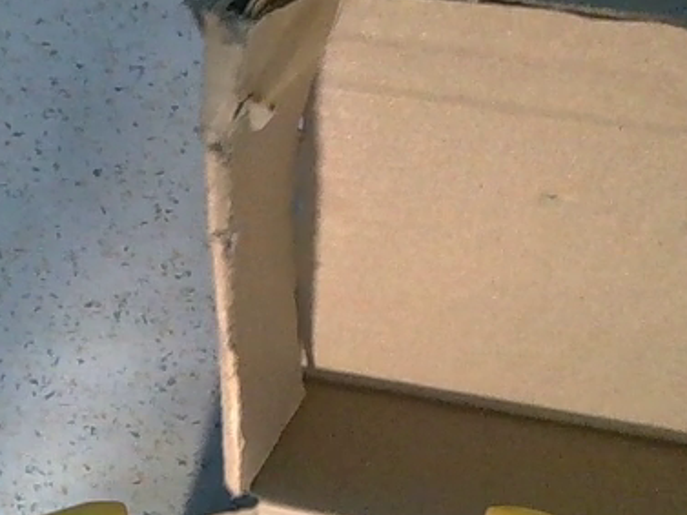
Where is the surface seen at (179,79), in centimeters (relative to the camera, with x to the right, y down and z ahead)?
(-6.6, -7.2, 28.4)

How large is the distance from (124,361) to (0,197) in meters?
0.08

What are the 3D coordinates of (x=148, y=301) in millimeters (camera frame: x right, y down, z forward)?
(-79, 18, 284)

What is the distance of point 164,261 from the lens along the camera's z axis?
0.938ft

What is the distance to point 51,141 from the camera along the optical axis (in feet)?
0.87

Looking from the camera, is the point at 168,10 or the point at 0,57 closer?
the point at 0,57

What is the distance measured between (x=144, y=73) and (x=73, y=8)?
3.5cm

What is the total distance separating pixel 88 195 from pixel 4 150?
0.112 ft

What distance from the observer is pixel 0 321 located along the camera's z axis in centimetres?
25.9

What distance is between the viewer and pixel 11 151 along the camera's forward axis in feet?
0.84

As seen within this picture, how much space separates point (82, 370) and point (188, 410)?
47mm

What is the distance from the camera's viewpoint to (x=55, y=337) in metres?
0.27

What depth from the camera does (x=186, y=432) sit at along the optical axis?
0.29m

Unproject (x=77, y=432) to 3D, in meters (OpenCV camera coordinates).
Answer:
(-0.106, 0.070, 0.274)

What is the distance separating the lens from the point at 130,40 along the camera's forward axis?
27.5cm

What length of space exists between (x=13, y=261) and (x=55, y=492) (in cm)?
9.3

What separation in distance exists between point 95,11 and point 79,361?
0.445ft

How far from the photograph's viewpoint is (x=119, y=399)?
0.28 metres

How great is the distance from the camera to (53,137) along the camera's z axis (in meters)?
0.26
